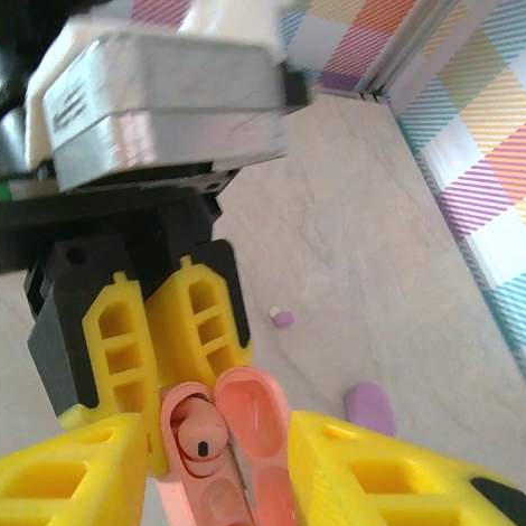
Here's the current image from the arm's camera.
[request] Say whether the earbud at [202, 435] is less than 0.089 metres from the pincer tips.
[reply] yep
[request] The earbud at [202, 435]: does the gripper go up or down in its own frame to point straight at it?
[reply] down
